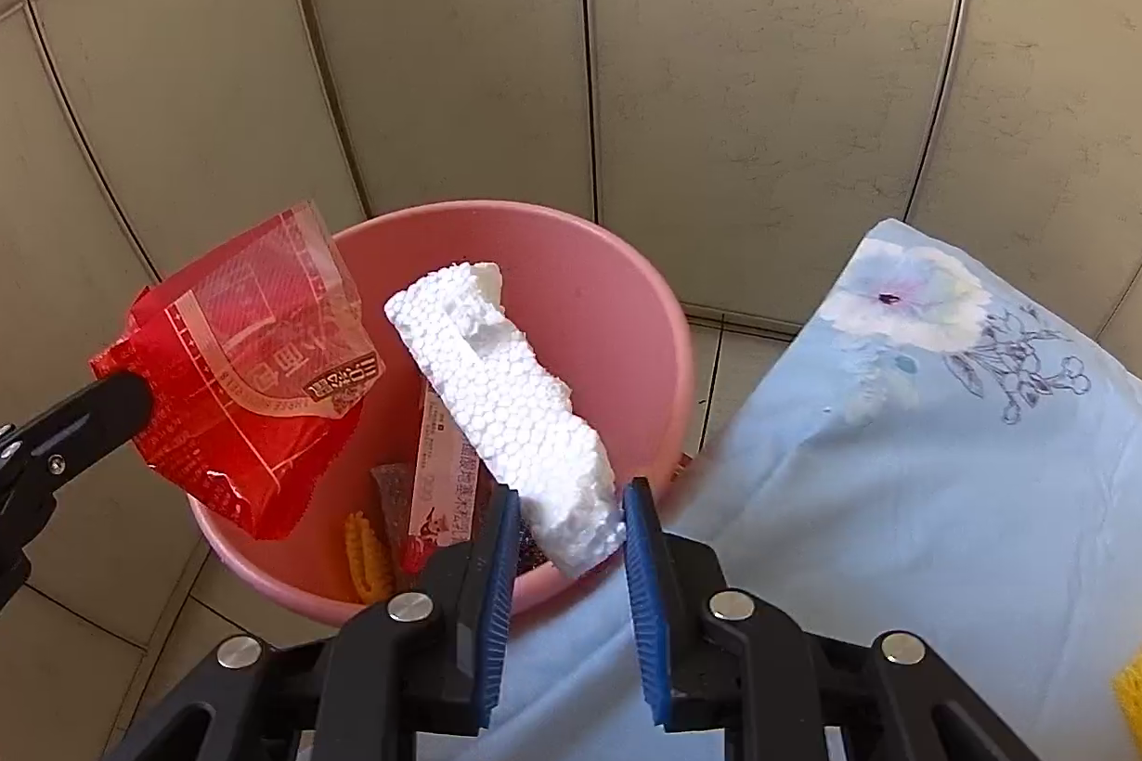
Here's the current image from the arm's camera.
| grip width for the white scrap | 2.7cm |
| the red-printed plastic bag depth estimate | 15.8cm |
